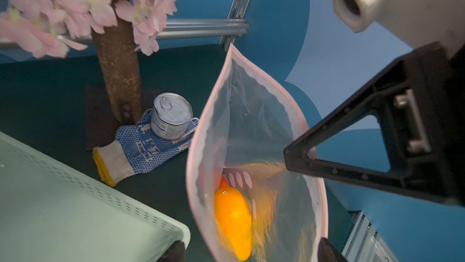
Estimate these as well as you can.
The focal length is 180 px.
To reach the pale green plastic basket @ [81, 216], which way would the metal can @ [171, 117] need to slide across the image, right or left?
Left.
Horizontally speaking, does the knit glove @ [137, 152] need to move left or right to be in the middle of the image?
Right.
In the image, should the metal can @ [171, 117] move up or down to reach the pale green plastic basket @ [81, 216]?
Down.
